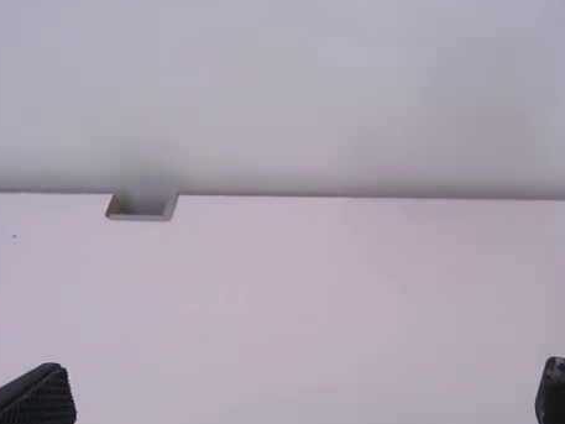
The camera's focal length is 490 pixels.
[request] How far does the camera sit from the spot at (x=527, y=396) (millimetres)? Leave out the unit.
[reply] 316
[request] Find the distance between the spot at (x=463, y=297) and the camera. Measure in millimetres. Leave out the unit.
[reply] 368
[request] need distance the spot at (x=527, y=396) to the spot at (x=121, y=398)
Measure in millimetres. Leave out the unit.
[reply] 279
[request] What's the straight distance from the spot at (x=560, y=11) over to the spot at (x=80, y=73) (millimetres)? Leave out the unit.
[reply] 358
